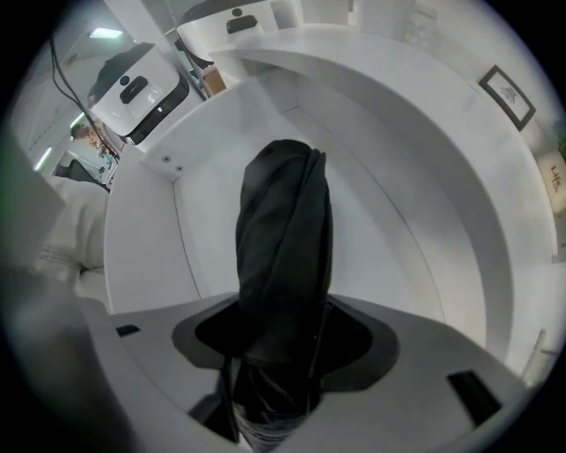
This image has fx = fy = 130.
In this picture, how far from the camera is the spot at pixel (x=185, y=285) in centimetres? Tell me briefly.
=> I'd estimate 14.6 cm.
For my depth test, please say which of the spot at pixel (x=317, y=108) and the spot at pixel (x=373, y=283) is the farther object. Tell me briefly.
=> Probably the spot at pixel (x=317, y=108).
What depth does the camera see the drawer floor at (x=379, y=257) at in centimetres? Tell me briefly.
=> Around 13.1 cm.
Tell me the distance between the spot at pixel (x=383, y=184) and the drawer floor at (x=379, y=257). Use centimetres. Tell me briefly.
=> Approximately 9.0 cm.
